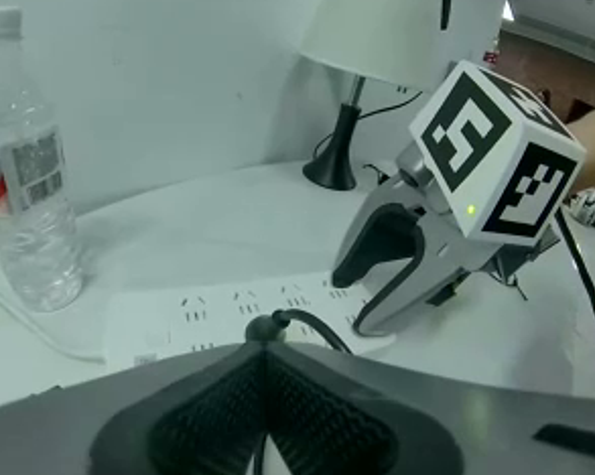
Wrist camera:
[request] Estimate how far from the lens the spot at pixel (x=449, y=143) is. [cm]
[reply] 16.2
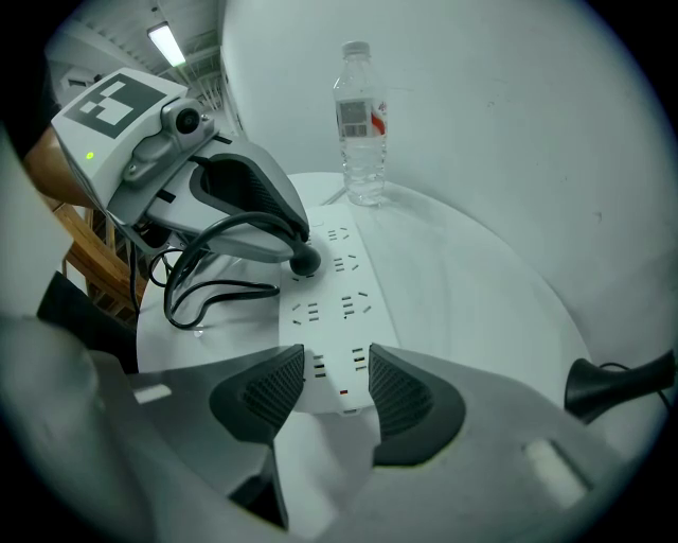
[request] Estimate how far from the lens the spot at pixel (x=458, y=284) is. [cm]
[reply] 15.8
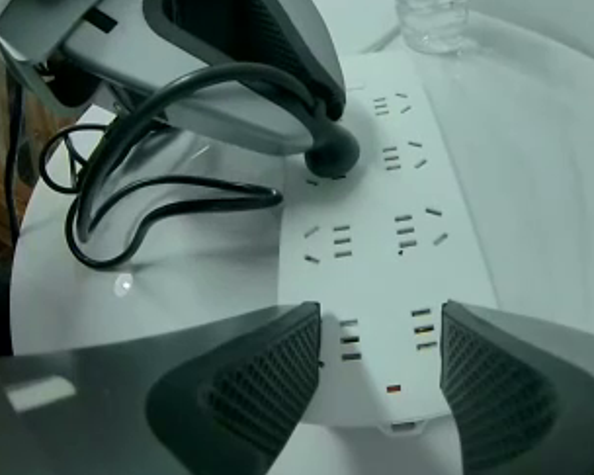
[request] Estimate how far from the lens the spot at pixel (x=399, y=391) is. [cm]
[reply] 10.5
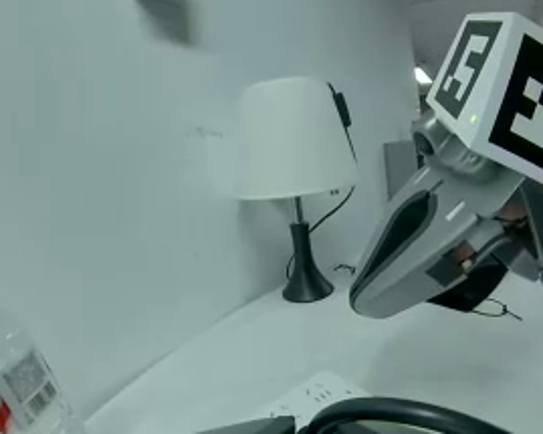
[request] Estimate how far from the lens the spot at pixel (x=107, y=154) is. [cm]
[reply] 38.5
